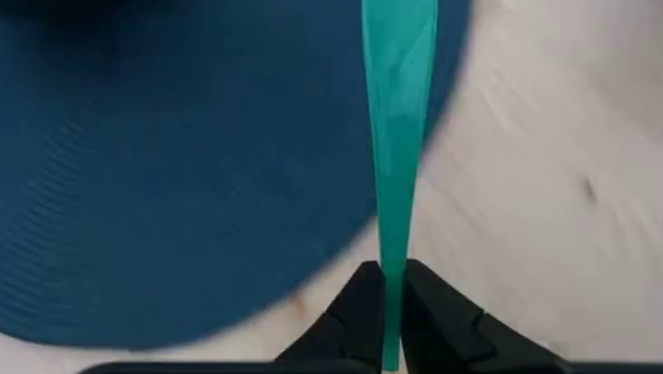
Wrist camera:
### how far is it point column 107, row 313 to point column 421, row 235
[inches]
6.3 in

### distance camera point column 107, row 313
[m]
0.207 m

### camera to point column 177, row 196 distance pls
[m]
0.219 m

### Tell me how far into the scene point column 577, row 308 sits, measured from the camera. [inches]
6.0 in

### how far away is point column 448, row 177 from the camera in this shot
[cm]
18.4 cm

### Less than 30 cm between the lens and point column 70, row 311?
yes

